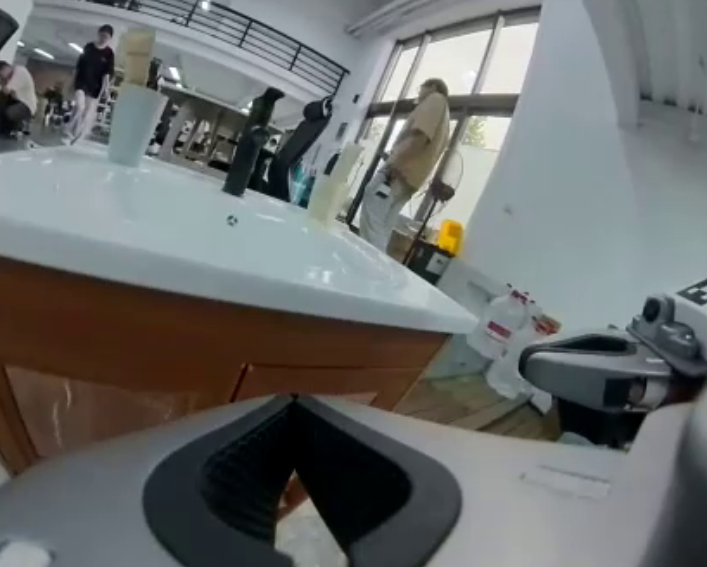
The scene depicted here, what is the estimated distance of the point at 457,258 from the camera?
2.841 metres

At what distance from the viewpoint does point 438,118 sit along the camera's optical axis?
5.018 feet

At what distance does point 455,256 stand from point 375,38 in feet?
17.535

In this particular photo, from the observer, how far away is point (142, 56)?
8.27 inches

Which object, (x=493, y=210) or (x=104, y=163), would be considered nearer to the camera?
(x=104, y=163)

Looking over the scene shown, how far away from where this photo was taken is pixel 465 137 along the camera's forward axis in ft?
10.809

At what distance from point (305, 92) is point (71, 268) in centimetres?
635.7

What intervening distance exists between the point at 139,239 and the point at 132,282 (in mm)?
27

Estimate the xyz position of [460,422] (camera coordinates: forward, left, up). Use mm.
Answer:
(1235, -555, -685)

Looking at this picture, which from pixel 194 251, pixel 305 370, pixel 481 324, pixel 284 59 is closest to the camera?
pixel 194 251

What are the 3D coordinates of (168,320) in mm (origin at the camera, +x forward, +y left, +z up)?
(154, 129, -28)

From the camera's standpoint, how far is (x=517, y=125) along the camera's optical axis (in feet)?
8.153

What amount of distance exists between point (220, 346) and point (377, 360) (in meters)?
0.186

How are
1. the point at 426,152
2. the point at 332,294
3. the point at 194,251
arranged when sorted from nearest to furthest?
1. the point at 194,251
2. the point at 332,294
3. the point at 426,152

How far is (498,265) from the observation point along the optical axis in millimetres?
2570

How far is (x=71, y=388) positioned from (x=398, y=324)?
1.035 ft

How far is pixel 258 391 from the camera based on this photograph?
0.237 metres

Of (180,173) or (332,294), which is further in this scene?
(180,173)

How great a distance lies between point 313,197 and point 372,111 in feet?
17.513

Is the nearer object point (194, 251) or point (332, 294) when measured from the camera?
point (194, 251)

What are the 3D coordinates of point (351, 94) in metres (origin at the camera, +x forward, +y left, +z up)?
(4.920, -0.133, 4.045)

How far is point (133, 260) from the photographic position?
11.3 cm

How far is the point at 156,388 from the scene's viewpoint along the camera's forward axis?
6.83 inches
